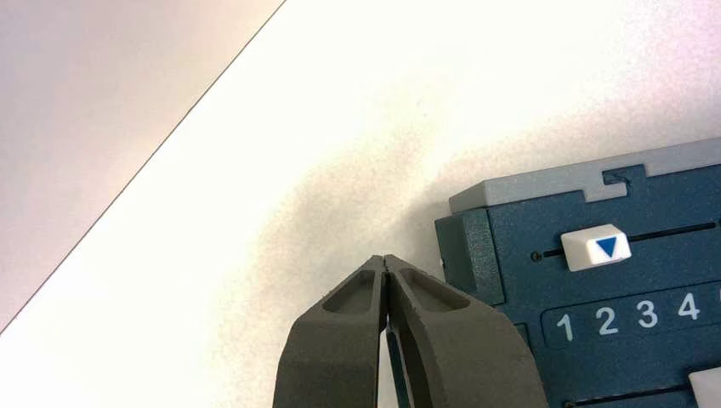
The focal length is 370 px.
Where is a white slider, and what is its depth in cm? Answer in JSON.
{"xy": [596, 247], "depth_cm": 13.4}
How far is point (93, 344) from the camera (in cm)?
24.6
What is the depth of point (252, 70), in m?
0.26
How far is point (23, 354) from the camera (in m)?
0.25
